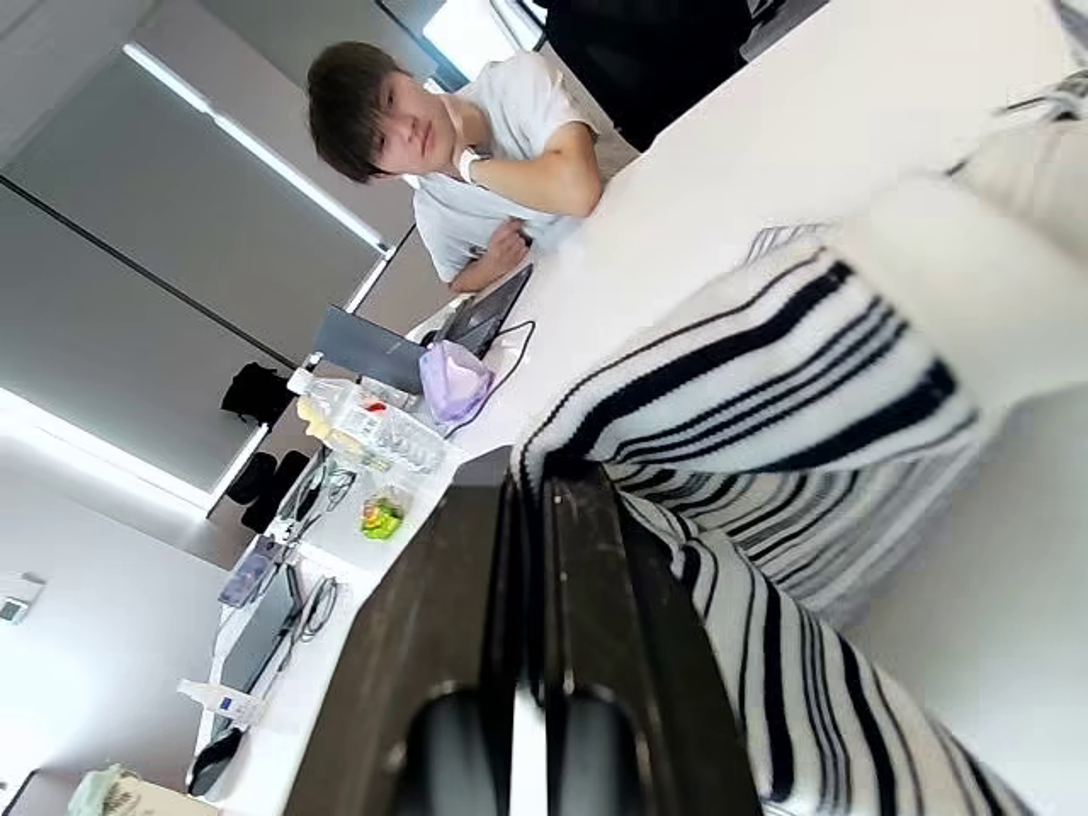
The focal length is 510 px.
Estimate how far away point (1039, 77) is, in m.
0.278
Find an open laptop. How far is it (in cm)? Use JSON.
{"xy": [378, 349], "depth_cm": 89.9}
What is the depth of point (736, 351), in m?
0.078
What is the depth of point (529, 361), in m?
0.685
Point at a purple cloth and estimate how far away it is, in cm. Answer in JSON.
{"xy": [453, 378], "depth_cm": 74.3}
